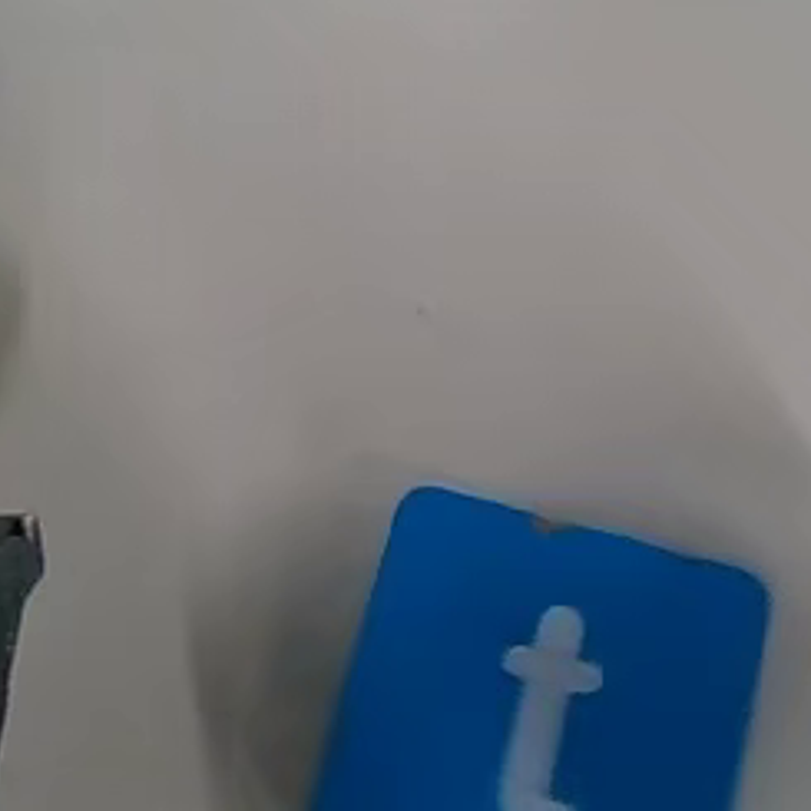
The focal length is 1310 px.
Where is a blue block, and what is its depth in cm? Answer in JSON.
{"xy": [534, 753], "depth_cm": 11.3}
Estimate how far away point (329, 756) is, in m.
0.11
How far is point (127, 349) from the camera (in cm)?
13.6
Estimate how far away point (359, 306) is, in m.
0.14
